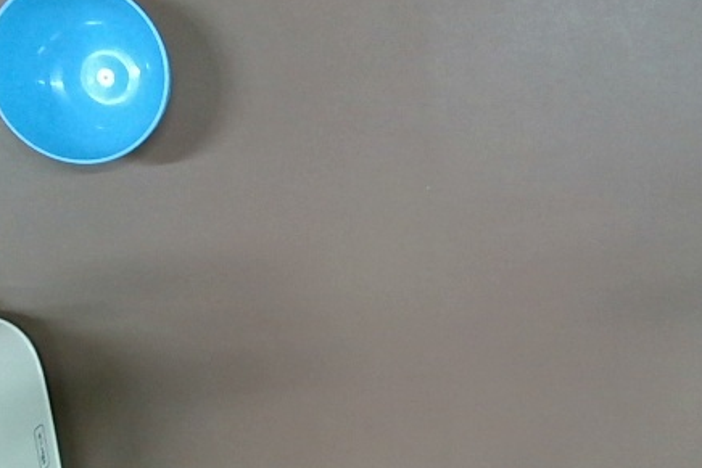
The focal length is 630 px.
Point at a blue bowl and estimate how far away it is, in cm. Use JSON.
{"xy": [76, 57], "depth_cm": 49.6}
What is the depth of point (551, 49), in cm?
51.7
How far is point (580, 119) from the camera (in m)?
0.529
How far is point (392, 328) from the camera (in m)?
0.562
